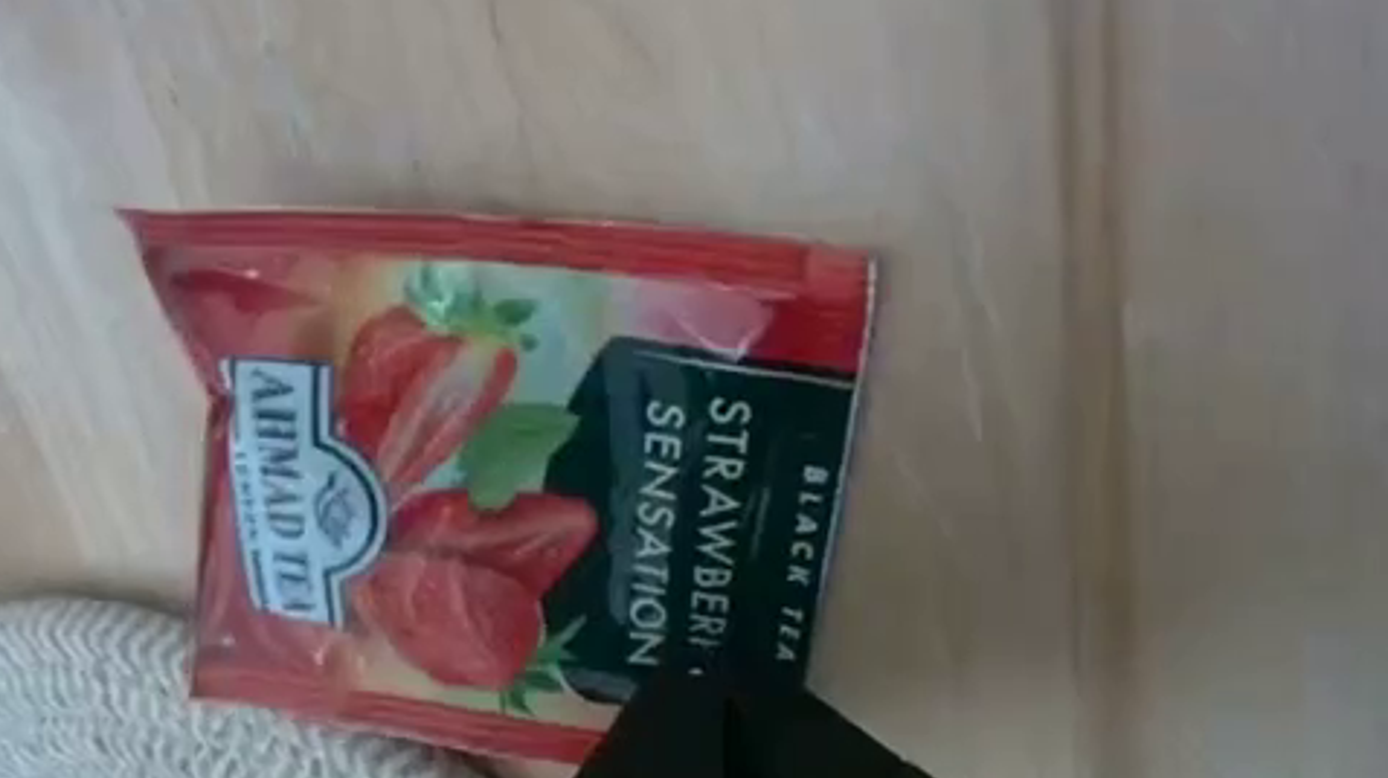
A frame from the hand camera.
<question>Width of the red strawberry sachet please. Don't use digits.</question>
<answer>seven centimetres</answer>
